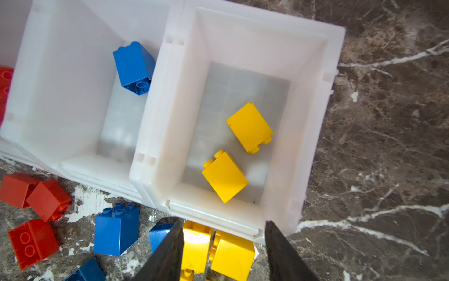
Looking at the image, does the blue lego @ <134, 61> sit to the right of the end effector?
no

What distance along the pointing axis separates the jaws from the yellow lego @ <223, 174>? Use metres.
0.068 metres

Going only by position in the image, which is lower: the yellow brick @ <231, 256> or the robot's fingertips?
the yellow brick @ <231, 256>

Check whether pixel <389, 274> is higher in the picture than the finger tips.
no

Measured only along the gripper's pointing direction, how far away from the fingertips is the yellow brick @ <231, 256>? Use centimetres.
3.2 centimetres

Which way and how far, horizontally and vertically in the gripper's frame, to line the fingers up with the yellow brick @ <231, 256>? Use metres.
0.010 metres right / 0.085 metres down

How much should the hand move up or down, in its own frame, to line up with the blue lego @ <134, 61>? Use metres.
0.082 metres up

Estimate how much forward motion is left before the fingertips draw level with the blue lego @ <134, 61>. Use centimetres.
12.7 centimetres

